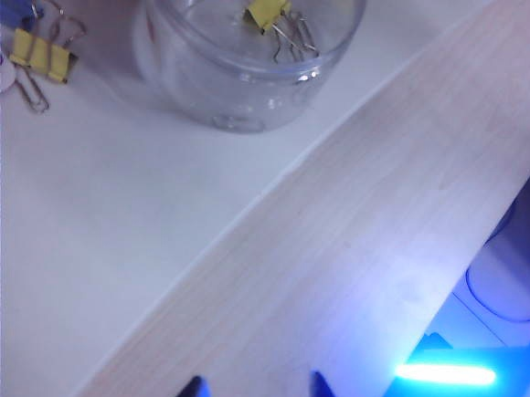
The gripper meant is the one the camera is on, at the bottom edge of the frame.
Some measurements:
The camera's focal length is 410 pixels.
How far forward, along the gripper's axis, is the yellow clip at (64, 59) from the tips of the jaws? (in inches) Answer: 5.9 inches
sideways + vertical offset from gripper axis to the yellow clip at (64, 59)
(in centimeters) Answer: left: 10.8 centimeters and up: 4.9 centimeters
